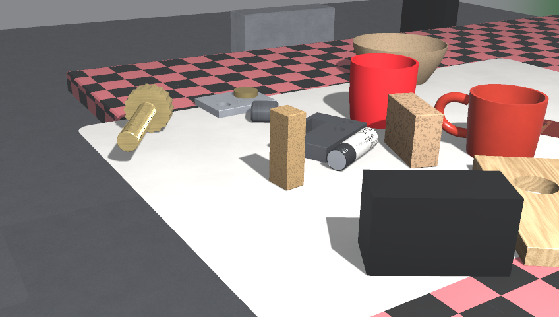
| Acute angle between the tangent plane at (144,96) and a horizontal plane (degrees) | 90 degrees |
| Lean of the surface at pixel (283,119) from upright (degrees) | 1 degree |
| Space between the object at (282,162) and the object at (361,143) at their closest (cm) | 4 centimeters |
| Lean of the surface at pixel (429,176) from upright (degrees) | 90 degrees |
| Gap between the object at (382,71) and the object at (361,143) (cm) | 6 centimeters |
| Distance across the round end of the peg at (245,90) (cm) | 3 centimeters |
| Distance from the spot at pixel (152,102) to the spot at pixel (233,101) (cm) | 12 centimeters |
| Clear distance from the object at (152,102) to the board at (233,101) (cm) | 6 centimeters |
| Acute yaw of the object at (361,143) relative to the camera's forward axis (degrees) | 31 degrees |
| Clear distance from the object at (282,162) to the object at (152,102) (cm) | 12 centimeters |
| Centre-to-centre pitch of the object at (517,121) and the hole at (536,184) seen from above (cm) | 10 centimeters |
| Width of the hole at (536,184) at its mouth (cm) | 4 centimeters |
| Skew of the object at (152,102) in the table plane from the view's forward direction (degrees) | 0 degrees |
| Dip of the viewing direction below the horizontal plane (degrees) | 22 degrees |
